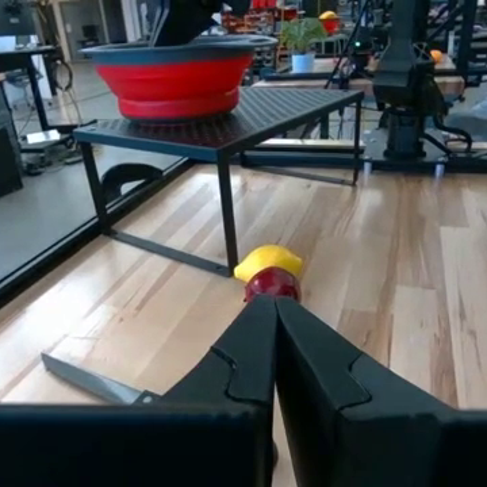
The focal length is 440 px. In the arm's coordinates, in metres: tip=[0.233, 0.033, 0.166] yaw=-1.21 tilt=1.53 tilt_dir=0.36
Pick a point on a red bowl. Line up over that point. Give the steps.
Red bowl: at (175, 81)
Where the gripper would land: below the picture
Error right in the picture ≈ -0.069 m
Error up in the picture ≈ 0.375 m
Picture right, in the arm's axes = (cos(yaw), sin(yaw)) = (cos(-1.21), sin(-1.21)) = (0.353, -0.936)
Picture up, in the arm's axes = (-sin(yaw), cos(yaw)) = (0.936, 0.353)
Move = error right × picture right + error up × picture up = -0.069 × (0.353, -0.936) + 0.375 × (0.936, 0.353) = (0.327, 0.197) m
New position = tip + move = (0.233, 0.033) + (0.327, 0.197) = (0.560, 0.230) m
Length of the move = √(0.327² + 0.197²) = 0.382 m
Lined up to begin with (within 0.02 m)? 0.382 ≥ 0.02, so no
